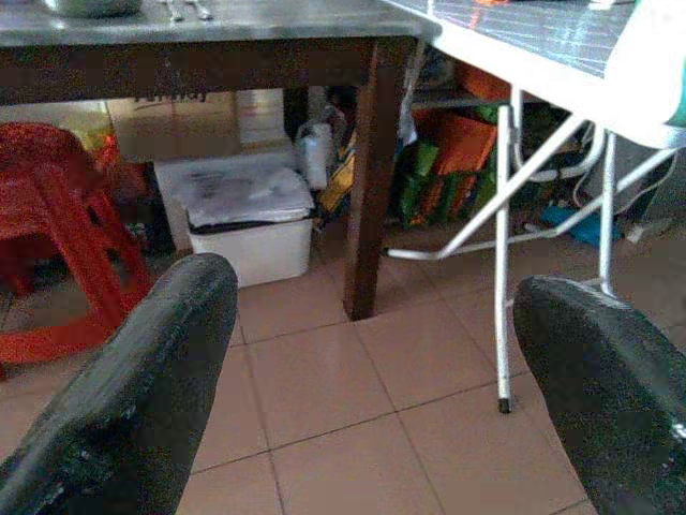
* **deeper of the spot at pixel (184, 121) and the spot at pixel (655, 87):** the spot at pixel (184, 121)
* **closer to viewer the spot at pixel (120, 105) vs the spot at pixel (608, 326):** the spot at pixel (608, 326)
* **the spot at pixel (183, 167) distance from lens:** 115.2 cm
